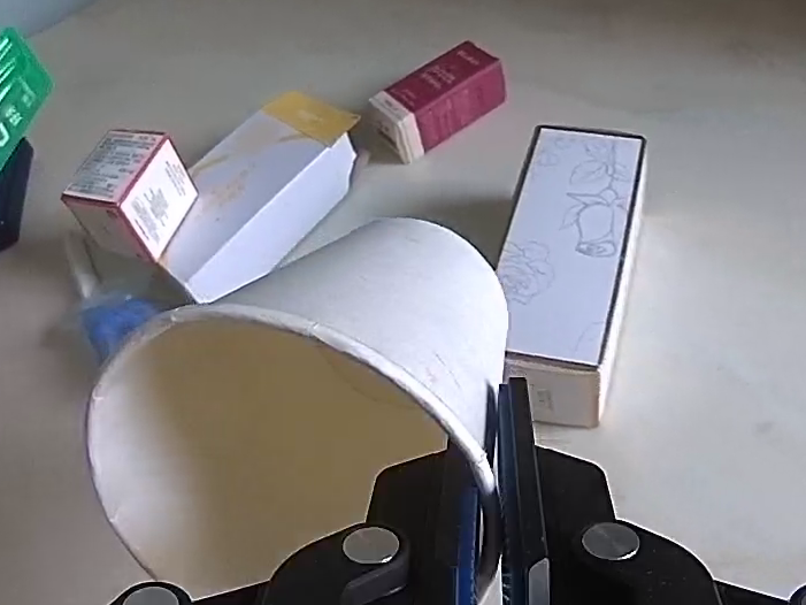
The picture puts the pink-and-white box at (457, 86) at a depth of 0.352 m.
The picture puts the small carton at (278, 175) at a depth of 0.317 m.
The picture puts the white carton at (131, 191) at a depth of 0.269 m.
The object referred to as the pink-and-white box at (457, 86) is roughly 0.072 m long.
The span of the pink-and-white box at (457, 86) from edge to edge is 0.039 m.
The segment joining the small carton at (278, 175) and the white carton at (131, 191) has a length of 0.072 m.
